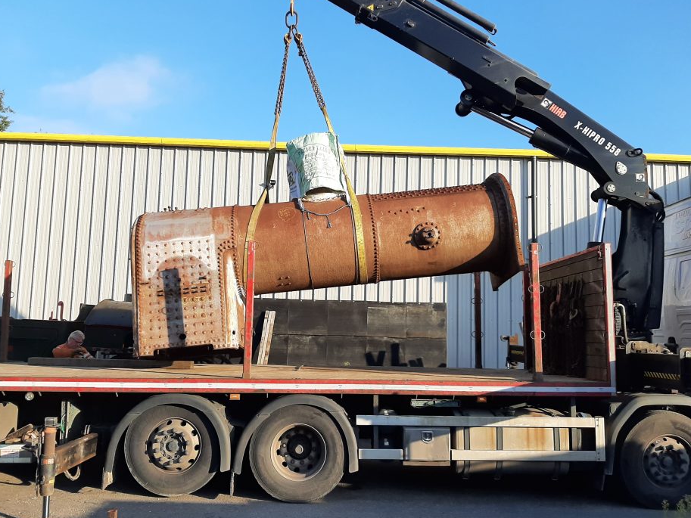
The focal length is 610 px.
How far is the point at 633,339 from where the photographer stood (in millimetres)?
7628

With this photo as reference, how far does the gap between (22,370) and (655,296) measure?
299 inches

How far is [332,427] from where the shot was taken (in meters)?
6.41

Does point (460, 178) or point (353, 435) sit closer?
point (353, 435)

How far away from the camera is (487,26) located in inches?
296

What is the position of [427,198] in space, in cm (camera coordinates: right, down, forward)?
(96, -71, 723)

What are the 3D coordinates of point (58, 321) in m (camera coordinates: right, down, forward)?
(-4.74, 1.04, 9.99)

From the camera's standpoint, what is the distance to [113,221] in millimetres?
13929

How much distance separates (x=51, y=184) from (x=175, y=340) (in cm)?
931

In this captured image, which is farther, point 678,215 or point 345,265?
point 678,215

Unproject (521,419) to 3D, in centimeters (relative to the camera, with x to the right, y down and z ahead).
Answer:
(188, 172, 659)

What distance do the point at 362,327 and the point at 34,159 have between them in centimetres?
924

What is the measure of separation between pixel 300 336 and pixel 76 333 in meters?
3.35

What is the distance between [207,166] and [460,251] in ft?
28.0

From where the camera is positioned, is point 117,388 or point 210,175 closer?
point 117,388

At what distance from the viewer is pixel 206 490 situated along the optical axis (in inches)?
268

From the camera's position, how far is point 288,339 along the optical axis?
387 inches

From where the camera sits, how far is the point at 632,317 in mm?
7633

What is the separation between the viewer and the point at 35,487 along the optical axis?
17.7 feet

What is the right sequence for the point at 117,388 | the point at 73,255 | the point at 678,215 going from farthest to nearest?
the point at 73,255 > the point at 678,215 > the point at 117,388

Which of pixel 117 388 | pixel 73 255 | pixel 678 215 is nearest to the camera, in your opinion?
pixel 117 388

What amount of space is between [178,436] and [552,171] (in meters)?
11.1

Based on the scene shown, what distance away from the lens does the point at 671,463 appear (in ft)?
21.3
